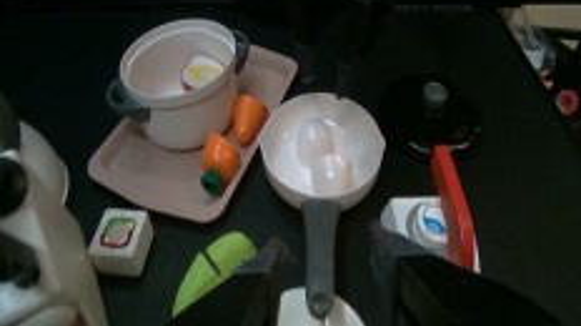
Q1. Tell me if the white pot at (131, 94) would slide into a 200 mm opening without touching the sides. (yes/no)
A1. yes

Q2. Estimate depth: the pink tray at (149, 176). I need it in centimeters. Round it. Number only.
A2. 40

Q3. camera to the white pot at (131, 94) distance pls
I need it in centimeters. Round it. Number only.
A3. 38

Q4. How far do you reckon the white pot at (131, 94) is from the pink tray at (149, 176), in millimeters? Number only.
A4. 64

